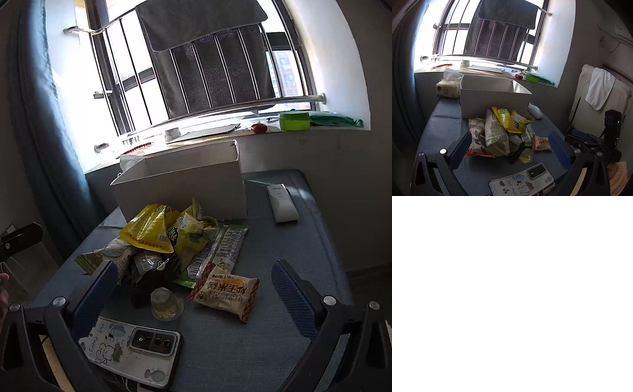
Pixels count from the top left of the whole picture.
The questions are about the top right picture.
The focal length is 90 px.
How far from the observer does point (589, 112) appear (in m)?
0.529

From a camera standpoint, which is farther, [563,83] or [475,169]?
[563,83]

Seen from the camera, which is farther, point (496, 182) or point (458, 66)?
point (458, 66)

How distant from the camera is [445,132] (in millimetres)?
235

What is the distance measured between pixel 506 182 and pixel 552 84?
0.844 metres

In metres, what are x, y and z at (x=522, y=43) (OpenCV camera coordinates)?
(0.140, -0.694, 0.880)

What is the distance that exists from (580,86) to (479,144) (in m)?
0.835

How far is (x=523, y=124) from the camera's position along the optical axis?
0.972 feet

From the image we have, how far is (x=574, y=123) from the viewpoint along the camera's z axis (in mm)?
761

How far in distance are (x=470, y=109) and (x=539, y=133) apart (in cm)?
28.0

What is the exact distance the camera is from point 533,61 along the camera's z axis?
3.568 ft

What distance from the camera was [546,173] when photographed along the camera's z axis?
187 millimetres

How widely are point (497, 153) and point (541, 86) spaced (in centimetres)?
63.7

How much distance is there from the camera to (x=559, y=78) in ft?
2.417

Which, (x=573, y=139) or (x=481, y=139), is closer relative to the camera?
(x=573, y=139)

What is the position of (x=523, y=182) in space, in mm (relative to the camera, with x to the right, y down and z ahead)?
(29, 184, 159)

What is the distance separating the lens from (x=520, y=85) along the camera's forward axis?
0.470 metres
